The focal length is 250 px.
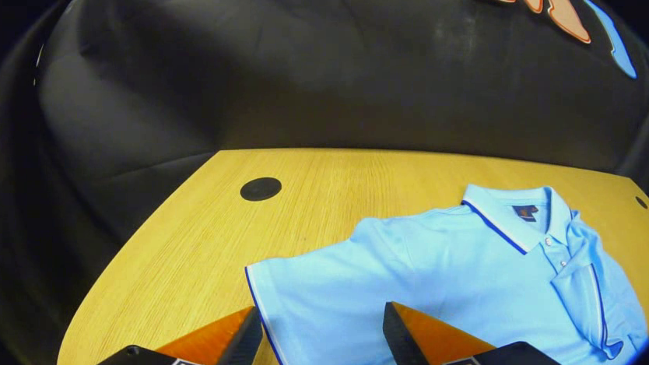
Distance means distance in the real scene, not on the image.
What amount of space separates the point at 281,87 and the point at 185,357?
34.4cm

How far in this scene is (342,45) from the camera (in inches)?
10.89

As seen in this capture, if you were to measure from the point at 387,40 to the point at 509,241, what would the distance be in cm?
30.0

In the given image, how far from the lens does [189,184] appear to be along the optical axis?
31.5 centimetres

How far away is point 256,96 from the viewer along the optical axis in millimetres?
331

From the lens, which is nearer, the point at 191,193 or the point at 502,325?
the point at 502,325

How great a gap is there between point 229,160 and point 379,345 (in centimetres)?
34.6

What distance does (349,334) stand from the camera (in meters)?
0.135

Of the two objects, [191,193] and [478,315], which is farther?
[191,193]

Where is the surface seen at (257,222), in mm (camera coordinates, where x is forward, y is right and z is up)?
(240, -68, -45)

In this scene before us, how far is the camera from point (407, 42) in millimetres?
263

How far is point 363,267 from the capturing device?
186 millimetres

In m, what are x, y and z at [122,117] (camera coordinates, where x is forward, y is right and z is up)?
(0.325, -0.361, 0.145)

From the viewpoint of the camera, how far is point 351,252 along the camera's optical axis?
0.201 meters

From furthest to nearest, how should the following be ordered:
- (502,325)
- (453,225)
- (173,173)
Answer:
(173,173) → (453,225) → (502,325)

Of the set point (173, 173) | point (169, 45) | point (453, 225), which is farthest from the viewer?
point (173, 173)

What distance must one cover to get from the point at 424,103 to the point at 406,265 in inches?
9.96

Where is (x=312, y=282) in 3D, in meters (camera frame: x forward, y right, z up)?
(0.175, -0.009, -0.086)

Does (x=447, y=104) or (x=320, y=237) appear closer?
(x=320, y=237)

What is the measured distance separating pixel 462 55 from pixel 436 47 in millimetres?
40

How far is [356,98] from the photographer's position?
1.059 ft

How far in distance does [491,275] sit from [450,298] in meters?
0.049

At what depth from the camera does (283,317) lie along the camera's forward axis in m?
0.147
